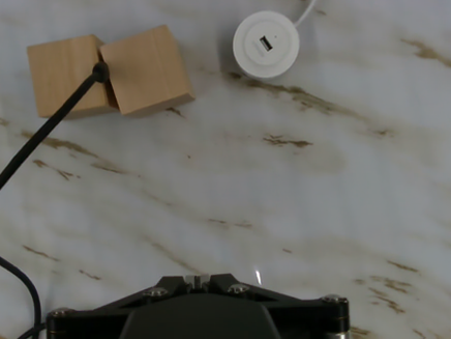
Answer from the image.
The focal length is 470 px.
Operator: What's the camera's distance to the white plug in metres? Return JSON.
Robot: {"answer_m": 0.419}
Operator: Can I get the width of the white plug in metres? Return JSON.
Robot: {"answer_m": 0.057}
